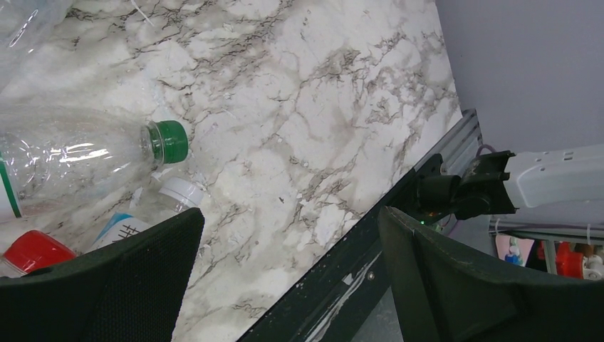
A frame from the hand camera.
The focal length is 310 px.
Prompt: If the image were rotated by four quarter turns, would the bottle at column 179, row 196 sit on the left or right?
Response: left

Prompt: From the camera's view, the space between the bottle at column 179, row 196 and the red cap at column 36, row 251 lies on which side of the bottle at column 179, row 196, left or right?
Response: left

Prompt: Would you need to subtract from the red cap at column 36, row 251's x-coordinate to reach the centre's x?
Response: no

